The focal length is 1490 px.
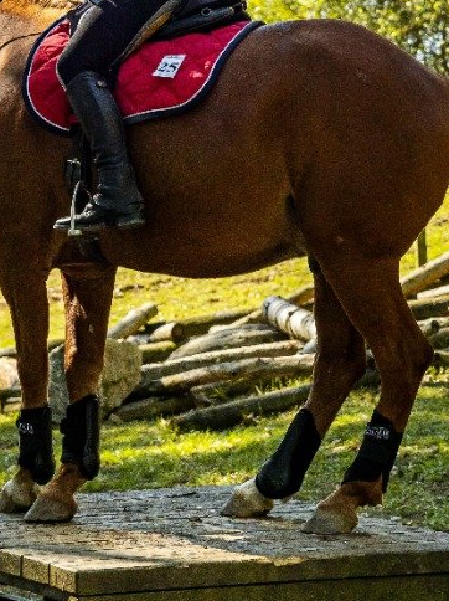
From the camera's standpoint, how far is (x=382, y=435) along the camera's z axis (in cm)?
575

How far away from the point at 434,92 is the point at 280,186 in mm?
689

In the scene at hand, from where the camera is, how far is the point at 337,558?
209 inches

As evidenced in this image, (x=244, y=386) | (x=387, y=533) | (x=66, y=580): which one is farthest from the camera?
(x=244, y=386)

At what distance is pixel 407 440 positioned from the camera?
34.4 ft

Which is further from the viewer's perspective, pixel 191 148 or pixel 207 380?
pixel 207 380

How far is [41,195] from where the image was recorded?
6.13 m

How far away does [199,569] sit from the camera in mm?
5127

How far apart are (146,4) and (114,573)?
2281 millimetres

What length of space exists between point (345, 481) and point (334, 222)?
1.06 meters

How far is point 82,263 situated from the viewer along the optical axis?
6.29 m

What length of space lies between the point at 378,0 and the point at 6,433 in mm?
17738

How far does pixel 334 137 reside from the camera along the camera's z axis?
5.49 meters

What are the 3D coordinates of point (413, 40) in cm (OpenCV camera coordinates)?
(340, -466, 2655)

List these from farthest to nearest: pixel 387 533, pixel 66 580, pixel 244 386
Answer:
pixel 244 386, pixel 387 533, pixel 66 580

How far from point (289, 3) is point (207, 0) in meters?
19.9

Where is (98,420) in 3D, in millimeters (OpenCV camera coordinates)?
(-530, 501, 6301)

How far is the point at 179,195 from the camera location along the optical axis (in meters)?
5.69

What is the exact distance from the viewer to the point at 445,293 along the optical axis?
1386cm

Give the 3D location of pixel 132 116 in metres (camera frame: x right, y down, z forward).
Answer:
(-0.36, -0.72, 5.76)

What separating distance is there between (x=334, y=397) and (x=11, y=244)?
1475 mm

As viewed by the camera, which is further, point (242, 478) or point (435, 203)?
point (242, 478)

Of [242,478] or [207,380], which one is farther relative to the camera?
[207,380]
